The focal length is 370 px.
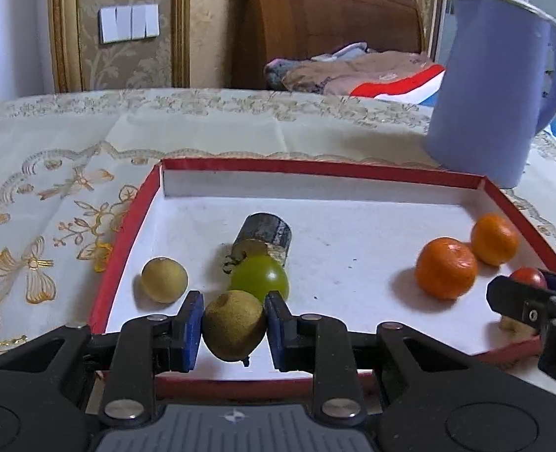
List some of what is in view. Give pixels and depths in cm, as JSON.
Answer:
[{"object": "red tray", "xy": [127, 224], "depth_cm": 22.1}, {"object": "brownish fruit", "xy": [233, 331], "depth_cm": 12.8}, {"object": "green fruit", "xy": [259, 276], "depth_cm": 20.0}, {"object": "small tan fruit", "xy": [164, 279], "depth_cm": 20.1}]

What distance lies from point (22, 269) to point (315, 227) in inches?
8.65

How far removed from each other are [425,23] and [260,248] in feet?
10.065

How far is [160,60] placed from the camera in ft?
3.037

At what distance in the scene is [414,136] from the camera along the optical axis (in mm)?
507

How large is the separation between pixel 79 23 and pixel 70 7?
5.4 cm

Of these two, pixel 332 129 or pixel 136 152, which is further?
pixel 332 129

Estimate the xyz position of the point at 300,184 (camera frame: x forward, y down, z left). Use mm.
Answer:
(315, -35, -19)

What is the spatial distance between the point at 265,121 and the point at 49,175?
11.12 inches

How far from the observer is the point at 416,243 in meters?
0.289

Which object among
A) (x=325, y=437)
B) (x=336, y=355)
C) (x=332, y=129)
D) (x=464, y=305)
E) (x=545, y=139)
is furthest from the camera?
(x=545, y=139)

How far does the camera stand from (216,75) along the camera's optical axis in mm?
1158

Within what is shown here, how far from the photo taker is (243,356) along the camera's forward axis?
0.430ft

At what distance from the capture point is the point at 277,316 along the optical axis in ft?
0.393

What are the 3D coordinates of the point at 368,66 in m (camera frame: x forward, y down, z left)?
(1.312, -0.609, -0.365)

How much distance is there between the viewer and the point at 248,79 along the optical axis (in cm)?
117.9

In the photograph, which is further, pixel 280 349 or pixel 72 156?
pixel 72 156

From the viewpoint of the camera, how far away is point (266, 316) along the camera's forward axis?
0.439 ft
